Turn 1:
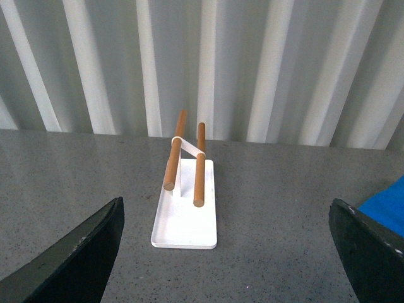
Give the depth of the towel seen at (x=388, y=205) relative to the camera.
Approximately 45.8 cm.

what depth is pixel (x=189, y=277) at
Approximately 36.0 cm.

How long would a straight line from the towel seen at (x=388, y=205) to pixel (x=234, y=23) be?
Approximately 48.2 cm.

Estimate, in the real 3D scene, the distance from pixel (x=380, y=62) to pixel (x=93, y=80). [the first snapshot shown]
Approximately 70.8 cm.

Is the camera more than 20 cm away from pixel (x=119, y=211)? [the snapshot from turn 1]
No.

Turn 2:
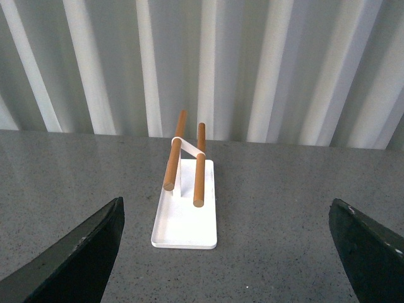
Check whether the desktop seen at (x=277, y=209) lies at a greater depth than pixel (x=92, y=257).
Yes.

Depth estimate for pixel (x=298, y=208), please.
Approximately 49.2 cm.

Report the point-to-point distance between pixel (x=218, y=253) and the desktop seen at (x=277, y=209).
Approximately 16.0 cm.

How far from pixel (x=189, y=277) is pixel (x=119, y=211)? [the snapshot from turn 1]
Approximately 30.6 cm.

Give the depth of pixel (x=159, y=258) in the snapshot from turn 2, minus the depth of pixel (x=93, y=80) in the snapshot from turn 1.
-24.3 cm.

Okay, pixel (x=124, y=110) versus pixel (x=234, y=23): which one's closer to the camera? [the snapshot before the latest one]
Pixel (x=234, y=23).

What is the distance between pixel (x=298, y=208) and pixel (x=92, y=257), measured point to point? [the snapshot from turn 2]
Approximately 47.8 cm.

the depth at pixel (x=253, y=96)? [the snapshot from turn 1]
Approximately 66.3 cm.

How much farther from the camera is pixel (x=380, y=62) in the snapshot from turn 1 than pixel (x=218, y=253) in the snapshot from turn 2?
21.2 cm.

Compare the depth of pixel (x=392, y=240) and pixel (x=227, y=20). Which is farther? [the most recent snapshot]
Pixel (x=227, y=20).

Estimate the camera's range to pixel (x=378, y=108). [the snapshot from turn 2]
Approximately 64.3 cm.

